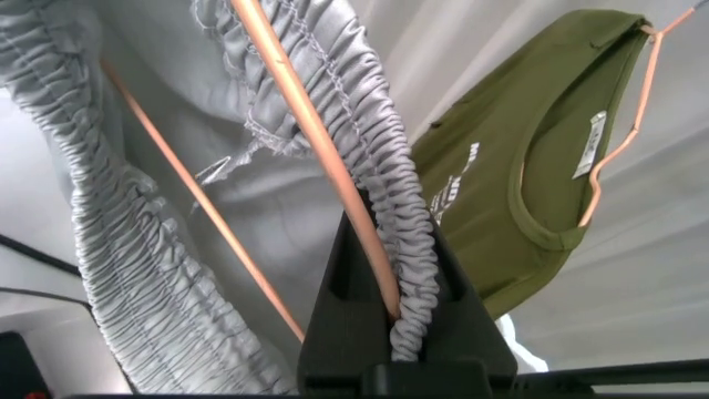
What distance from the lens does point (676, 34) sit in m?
0.726

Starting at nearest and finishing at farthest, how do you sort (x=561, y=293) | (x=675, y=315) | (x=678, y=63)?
(x=678, y=63)
(x=675, y=315)
(x=561, y=293)

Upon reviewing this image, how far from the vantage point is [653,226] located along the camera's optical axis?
33.80 inches

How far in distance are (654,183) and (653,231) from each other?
0.405 ft

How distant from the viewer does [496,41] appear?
3.261ft

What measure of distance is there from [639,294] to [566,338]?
0.316 metres

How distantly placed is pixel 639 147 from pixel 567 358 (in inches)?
30.26

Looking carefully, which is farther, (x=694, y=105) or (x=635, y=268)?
(x=635, y=268)

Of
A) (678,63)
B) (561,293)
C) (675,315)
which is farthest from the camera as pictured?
(561,293)

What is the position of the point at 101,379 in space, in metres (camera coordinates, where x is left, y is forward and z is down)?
(0.465, 0.661, 0.341)

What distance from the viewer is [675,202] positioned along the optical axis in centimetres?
80.8

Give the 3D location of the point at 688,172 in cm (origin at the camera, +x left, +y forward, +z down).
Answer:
(-75.1, 77.1, -5.7)

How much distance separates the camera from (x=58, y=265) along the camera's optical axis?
0.913 meters

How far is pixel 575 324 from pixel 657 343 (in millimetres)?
206

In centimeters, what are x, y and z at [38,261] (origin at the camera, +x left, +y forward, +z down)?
(79.4, 90.1, 16.1)

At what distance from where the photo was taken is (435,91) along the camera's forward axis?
3.977 ft

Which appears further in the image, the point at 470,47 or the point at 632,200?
the point at 470,47

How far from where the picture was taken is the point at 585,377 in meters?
0.465

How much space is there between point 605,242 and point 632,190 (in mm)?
162

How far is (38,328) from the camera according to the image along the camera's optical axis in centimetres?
65.4

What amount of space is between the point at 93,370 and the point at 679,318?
1.353 meters

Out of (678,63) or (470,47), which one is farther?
(470,47)

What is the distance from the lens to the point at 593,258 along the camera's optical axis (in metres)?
0.997
